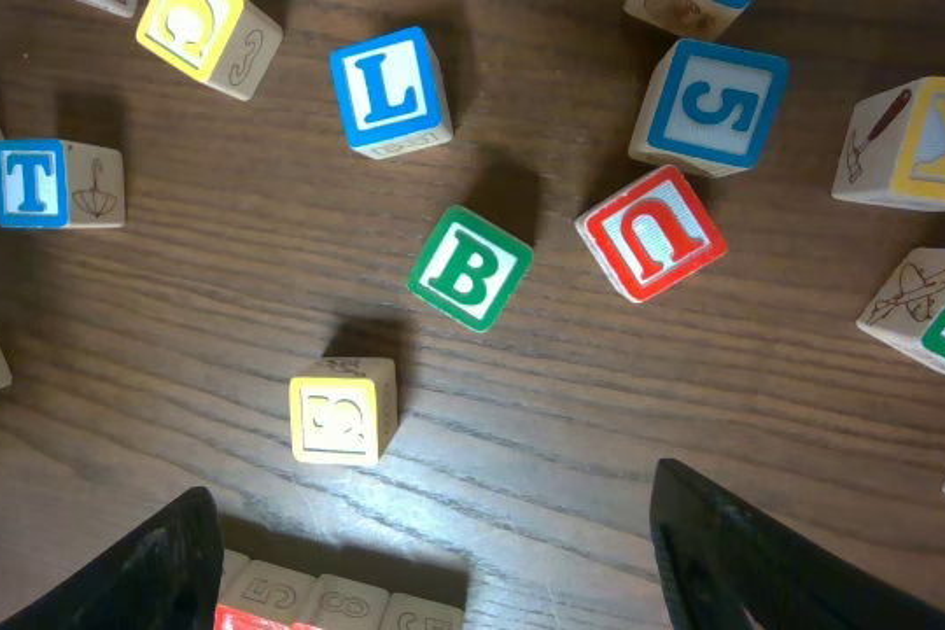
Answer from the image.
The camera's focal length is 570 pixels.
Question: how far do the fingers have to go forward to get to the yellow-faced cube @ <342, 392>
No need to be exact. Write numbers in words.
Answer: Eighty-seven millimetres

Question: Left of the end effector or right of it, where's the yellow block @ <937, 175>?
Answer: Right

Question: Estimate the left/right move needed to align the gripper with the yellow-faced cube @ <342, 392>. No need to be exact. Write numbers in words.
Answer: Twenty-five millimetres to the left

Question: With 160 millimetres more along my pointing direction, would I still be short of the yellow block @ <937, 175>? Write 1 for yes and 0 for no.
Answer: 0

Question: From the hand camera, give the yellow block @ <937, 175>'s vertical offset from the gripper centerline. No need to be exact. Write numbers in words.
Answer: Forty-two millimetres up

